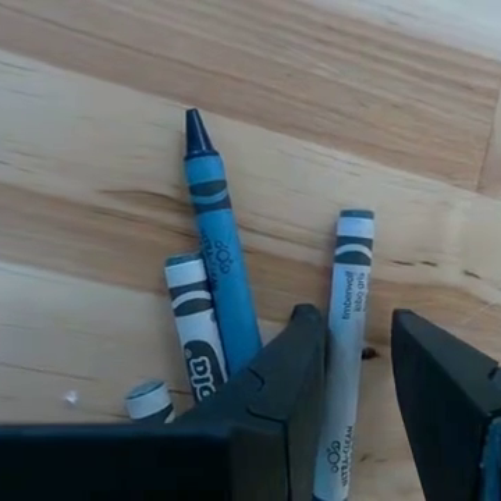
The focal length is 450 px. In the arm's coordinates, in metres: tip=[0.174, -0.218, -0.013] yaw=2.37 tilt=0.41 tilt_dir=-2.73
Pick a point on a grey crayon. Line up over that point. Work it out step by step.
Grey crayon: pixel (343, 347)
Spot straight below the gripper: (362, 326)
Gap right in the picture ~ -0.004 m
Gap up in the picture ~ -0.004 m
Picture right, in the arm's axes = (cos(yaw), sin(yaw)) = (cos(2.37), sin(2.37)) = (-0.717, 0.697)
Picture up, in the arm's axes = (-sin(yaw), cos(yaw)) = (-0.697, -0.717)
Move = gap right * picture right + gap up * picture up = -0.004 * (-0.717, 0.697) + (-0.004) * (-0.697, -0.717) = (0.006, 0.000) m
Goal = tip + move = (0.174, -0.218) + (0.006, 0.000) = (0.180, -0.218) m
Distance to move = sqrt(0.006**2 + 0.000**2) = 0.006 m
Lined up before the move (within 0.02 m)? 0.006 < 0.02, so yes
